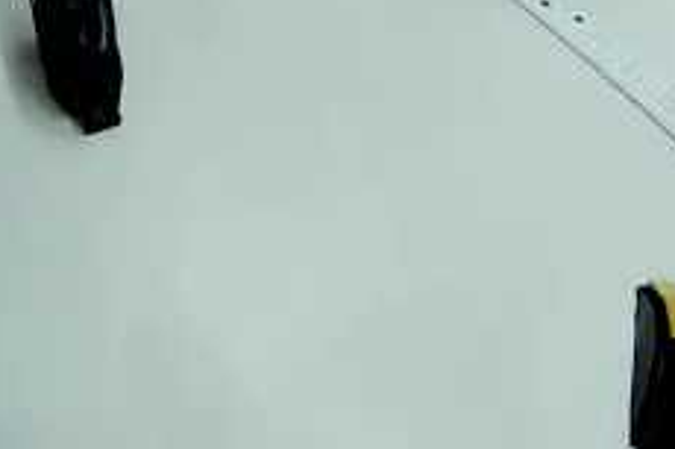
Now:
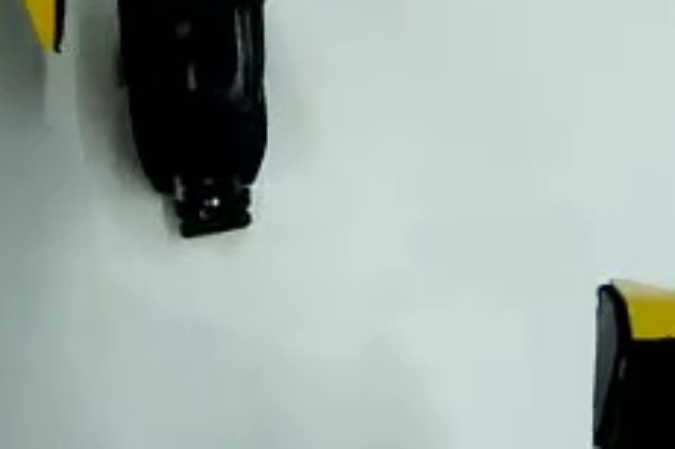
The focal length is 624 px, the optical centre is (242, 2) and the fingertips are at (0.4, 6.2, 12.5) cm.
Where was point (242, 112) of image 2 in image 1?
[109, 60]
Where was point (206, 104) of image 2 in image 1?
[91, 54]
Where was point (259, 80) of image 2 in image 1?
[117, 43]
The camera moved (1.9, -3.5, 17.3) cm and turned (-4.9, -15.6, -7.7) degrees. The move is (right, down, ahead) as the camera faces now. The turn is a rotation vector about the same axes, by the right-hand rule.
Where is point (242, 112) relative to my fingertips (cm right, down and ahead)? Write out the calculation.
In image 1: (109, 60)
Lens distortion: small
Without the rotation = (109, 60) rotated by (4.9, 15.6, 7.7) degrees = (278, -1)
Parallax in y = -1 - 112 = -113 px
Pixels from centre = -1 - 2 = -3 px
Depth = (focal length × move down - pixels from centre × move ahead) / parallax = (624 × (-3.5) - (-3) × 17.3) / (-113) = (-2184 - (-51.9)) / (-113) = -2132.1 / (-113) = 18.9 cm
Right of the camera = (x - centre x) × depth / focal length = (242 - 242) × 18.9 / 624 = 0.0 cm
Down from the camera = (y - centre y) × depth / focal length = (112 - 2) × 18.9 / 624 = 3.3 cm
Offset = (right, down, depth) - fingertips = (0.0, 3.3, 18.9) - (0.4, 6.2, 12.5) = (-0.4, -2.9, 6.4) cm
Between the fingers? no
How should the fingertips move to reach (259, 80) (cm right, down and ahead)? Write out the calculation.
In image 1: (117, 43)
Lens distortion: small
Without the rotation = (117, 43) rotated by (4.9, 15.6, 7.7) degrees = (288, -16)
Parallax in y = -16 - 80 = -96 px
Pixels from centre = -16 - 2 = -18 px
Depth = (focal length × move down - pixels from centre × move ahead) / parallax = (624 × (-3.5) - (-18) × 17.3) / (-96) = (-2184 - (-311.4)) / (-96) = -1872.6 / (-96) = 19.5 cm
Right of the camera = (x - centre x) × depth / focal length = (259 - 242) × 19.5 / 624 = 0.5 cm
Down from the camera = (y - centre y) × depth / focal length = (80 - 2) × 19.5 / 624 = 2.4 cm
Offset = (right, down, depth) - fingertips = (0.5, 2.4, 19.5) - (0.4, 6.2, 12.5) = (0.1, -3.8, 7.0) cm
Between the fingers? no
